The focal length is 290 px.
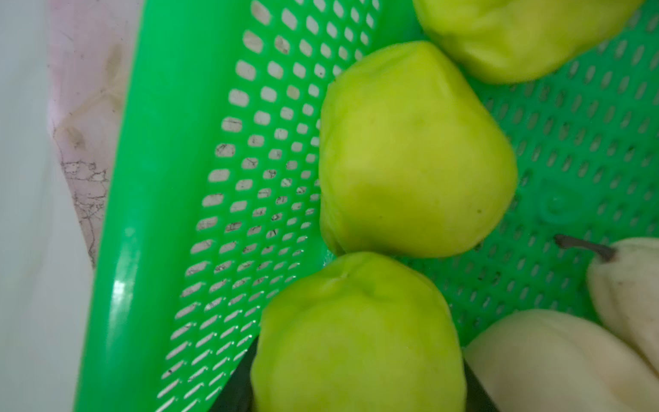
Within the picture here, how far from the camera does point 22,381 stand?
0.27 meters

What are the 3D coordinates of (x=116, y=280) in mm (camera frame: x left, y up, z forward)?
(56, -18, 80)

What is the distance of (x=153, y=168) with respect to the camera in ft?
0.24

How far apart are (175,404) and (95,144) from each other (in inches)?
7.04

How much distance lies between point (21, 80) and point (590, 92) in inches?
14.05

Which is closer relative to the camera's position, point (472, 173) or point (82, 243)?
point (472, 173)

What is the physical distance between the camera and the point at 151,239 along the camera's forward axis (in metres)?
0.08

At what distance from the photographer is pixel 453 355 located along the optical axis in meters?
0.07

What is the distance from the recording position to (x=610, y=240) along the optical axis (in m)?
0.12

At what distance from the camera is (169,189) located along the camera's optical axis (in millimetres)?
77

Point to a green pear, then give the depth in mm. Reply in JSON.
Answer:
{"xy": [357, 326], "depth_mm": 66}

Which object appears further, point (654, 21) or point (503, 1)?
point (654, 21)

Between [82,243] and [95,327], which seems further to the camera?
[82,243]

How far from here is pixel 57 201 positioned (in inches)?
8.90

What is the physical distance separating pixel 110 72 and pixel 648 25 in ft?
0.95

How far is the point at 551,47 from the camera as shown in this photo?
3.17 inches

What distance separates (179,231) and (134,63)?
0.04m

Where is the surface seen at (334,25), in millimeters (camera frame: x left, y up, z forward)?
(-2, 62, 102)
